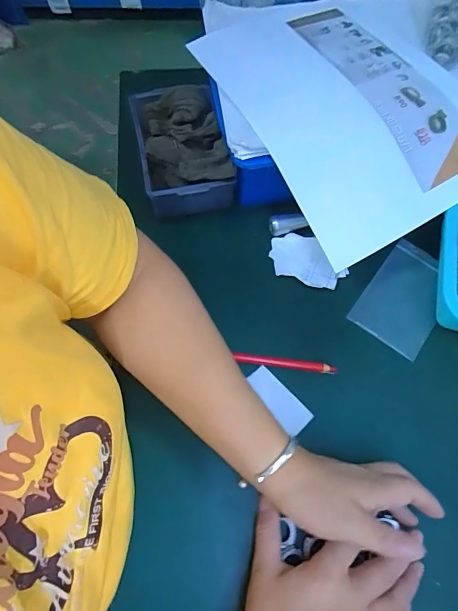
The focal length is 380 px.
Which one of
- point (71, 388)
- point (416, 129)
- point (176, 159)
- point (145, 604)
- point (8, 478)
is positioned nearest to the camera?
point (8, 478)

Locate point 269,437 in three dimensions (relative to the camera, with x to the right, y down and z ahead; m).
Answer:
(0.030, 0.098, 0.276)

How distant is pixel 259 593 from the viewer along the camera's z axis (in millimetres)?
275

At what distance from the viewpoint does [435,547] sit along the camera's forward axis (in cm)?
31.9

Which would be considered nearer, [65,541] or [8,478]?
[8,478]

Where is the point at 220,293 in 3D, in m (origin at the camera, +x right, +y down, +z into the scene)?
(-0.008, -0.012, 0.401)

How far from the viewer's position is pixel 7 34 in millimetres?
1777

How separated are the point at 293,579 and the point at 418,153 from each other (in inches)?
15.08

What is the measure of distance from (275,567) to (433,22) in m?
0.545

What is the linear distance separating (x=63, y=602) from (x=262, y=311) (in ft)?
0.914

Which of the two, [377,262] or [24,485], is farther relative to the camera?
[377,262]

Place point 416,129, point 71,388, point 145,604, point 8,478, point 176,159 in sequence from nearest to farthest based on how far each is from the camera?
point 8,478
point 71,388
point 145,604
point 416,129
point 176,159

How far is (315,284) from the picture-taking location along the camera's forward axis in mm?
406

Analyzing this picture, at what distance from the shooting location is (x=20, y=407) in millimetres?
178

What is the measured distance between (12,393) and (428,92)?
43.1 cm

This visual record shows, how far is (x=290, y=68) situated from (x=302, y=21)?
52 millimetres

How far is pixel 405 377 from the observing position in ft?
1.254

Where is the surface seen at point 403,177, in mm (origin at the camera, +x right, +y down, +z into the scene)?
(168, -122, 361)

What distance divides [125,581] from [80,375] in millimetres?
218

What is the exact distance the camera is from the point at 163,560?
324 mm

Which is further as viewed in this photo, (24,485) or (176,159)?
(176,159)

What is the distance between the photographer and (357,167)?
37.3 cm

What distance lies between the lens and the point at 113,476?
0.250m
